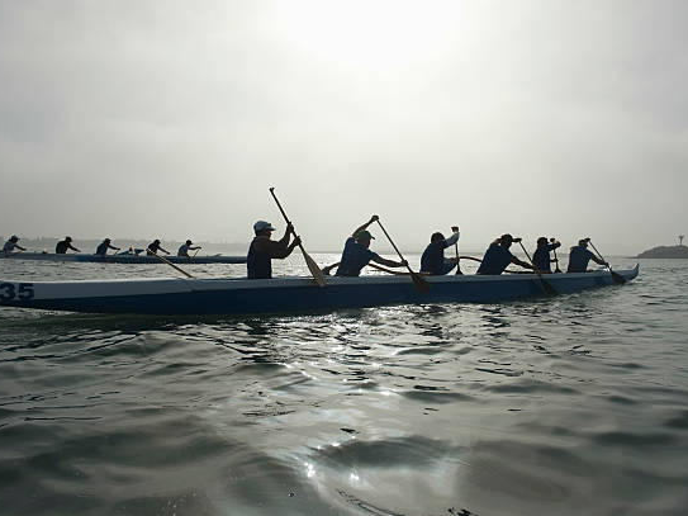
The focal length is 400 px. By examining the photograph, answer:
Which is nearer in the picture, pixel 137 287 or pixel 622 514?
pixel 622 514

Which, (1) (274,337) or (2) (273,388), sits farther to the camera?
(1) (274,337)

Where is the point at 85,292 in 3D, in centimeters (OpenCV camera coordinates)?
(-447, 60, 704)

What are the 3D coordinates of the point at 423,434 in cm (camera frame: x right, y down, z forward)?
(59, 131, 296)

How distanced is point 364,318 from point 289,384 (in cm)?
418

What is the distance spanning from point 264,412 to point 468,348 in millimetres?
3536

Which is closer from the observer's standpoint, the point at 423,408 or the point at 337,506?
the point at 337,506

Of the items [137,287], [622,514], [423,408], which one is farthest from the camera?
[137,287]

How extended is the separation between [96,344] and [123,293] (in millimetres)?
1663

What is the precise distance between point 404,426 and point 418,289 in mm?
7133

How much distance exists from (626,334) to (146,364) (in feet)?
25.2

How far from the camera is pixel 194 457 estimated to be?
102 inches

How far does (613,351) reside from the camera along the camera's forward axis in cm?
573

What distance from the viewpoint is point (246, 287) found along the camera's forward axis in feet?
26.6

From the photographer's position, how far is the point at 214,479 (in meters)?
2.32

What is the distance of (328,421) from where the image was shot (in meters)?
3.18

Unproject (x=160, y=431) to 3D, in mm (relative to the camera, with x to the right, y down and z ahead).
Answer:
(-1347, 1278, 2976)

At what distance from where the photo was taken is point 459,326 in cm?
755

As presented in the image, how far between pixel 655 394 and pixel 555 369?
1.00 metres

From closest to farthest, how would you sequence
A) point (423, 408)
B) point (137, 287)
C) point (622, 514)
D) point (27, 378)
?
point (622, 514), point (423, 408), point (27, 378), point (137, 287)

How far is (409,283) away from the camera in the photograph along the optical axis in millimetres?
9979

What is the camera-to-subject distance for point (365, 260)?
33.0ft

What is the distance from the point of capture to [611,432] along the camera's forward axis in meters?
3.08
